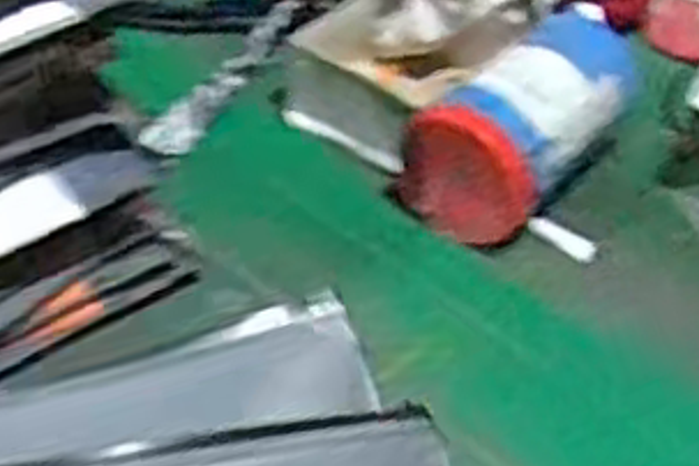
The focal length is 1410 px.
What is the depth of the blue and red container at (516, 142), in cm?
94.9
